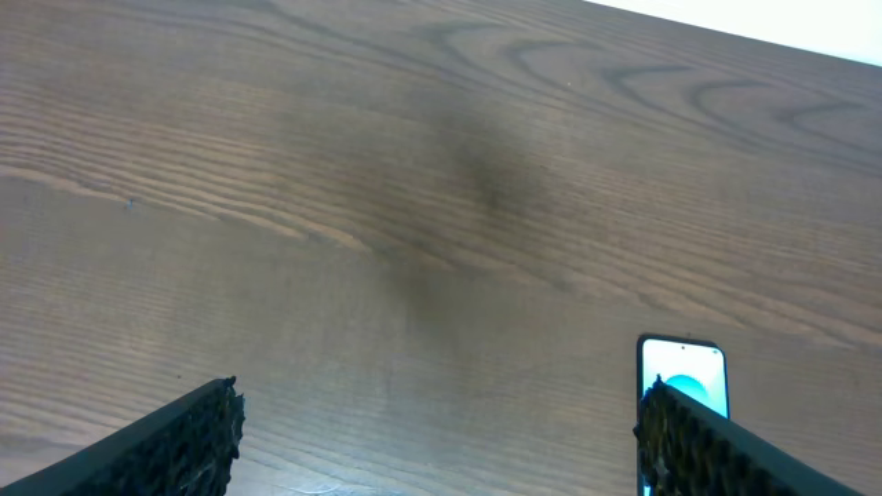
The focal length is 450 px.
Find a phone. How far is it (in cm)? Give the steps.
Pixel: (686, 360)
Opposite edges: (638, 368), (726, 381)
Size in pixels = sqrt((726 - 638)^2 + (381 - 368)^2) = 89 px
Physical size: about 7.6 cm
Distance from the camera = focal length * physical size / size in pixels = 450 * 7.6 / 89 = 38.4 cm
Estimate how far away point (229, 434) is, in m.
0.092
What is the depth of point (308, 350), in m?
0.360
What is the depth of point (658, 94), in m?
0.479
